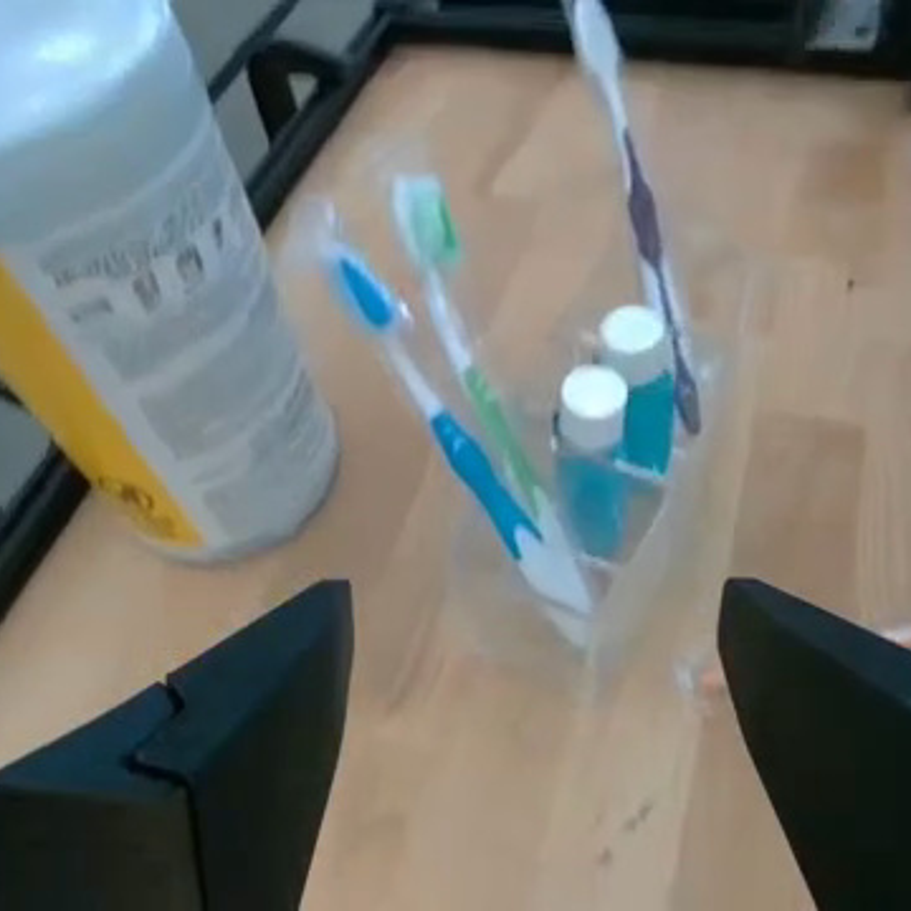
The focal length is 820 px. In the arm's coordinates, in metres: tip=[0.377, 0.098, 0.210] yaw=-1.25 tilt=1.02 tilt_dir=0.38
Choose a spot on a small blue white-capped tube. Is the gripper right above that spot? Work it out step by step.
Small blue white-capped tube: at (633, 330)
Spot straight below the gripper: (554, 906)
Offset right in the image ≈ 0.042 m
Offset up in the image ≈ 0.163 m
Image right, in the arm's axes = (cos(yaw), sin(yaw)) = (cos(-1.25), sin(-1.25)) = (0.315, -0.949)
Image up, in the arm's axes = (-sin(yaw), cos(yaw)) = (0.949, 0.315)
Move = offset right · image right + offset up · image up = 0.042 · (0.315, -0.949) + 0.163 · (0.949, 0.315) = (0.168, 0.011) m
Target = tip + move = (0.377, 0.098) + (0.168, 0.011) = (0.545, 0.109) m
Distance to move = √(0.168² + 0.011²) = 0.168 m
Lined up (within 0.02 m)? 0.168 ≥ 0.02, so no
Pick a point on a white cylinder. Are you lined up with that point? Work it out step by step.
White cylinder: at (8, 125)
Spot straight below the gripper: (554, 906)
Offset right in the image ≈ -0.122 m
Offset up in the image ≈ 0.138 m
Image right, in the arm's axes = (cos(yaw), sin(yaw)) = (cos(-1.25), sin(-1.25)) = (0.315, -0.949)
Image up, in the arm's axes = (-sin(yaw), cos(yaw)) = (0.949, 0.315)
Move = offset right · image right + offset up · image up = -0.122 · (0.315, -0.949) + 0.138 · (0.949, 0.315) = (0.093, 0.159) m
Target = tip + move = (0.377, 0.098) + (0.093, 0.159) = (0.470, 0.257) m
Distance to move = √(0.093² + 0.159²) = 0.184 m
Lined up (within 0.02 m)? 0.184 ≥ 0.02, so no
